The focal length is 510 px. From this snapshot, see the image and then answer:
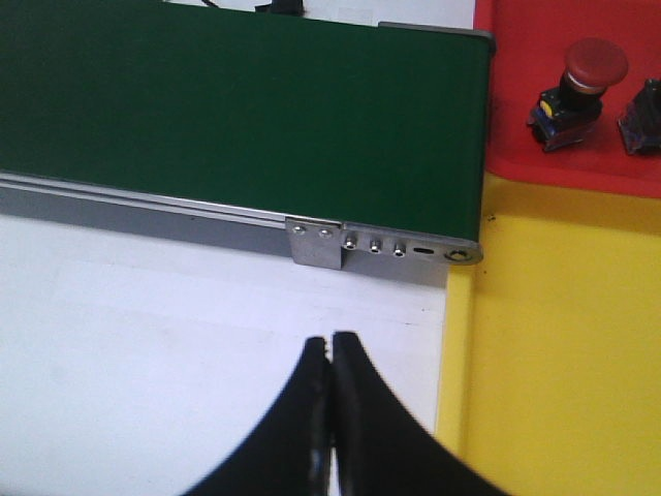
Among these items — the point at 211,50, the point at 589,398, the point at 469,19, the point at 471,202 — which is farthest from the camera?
the point at 469,19

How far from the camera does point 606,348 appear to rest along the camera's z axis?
319 millimetres

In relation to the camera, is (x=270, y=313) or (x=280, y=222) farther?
(x=270, y=313)

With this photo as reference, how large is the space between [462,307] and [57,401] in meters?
0.256

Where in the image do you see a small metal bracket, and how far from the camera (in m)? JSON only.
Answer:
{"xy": [315, 243], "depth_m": 0.310}

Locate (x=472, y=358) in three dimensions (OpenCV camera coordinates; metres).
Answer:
(0.091, 0.076, 0.319)

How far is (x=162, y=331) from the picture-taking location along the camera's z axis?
336 mm

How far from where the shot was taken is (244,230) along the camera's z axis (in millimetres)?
364

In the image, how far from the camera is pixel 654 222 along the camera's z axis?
341 mm

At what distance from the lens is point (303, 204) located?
0.955ft

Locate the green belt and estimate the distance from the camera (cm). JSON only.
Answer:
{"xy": [237, 104], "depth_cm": 32.1}

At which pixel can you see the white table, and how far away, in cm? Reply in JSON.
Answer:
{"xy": [156, 341], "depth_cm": 33.3}

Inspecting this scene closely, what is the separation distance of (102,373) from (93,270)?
7.3 cm

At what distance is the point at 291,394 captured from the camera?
0.283 feet

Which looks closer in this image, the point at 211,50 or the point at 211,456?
the point at 211,456

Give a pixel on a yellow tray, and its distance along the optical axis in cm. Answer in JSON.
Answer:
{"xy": [568, 341], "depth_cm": 32.1}

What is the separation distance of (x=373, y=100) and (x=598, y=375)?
21.8cm

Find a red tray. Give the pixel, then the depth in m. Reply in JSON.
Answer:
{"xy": [537, 171], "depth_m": 0.336}

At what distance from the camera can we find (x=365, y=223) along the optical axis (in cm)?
28.4

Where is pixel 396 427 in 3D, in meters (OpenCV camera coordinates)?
(0.010, 0.028, 0.076)

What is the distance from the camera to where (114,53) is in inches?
13.42

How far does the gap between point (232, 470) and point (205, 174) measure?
25.2cm
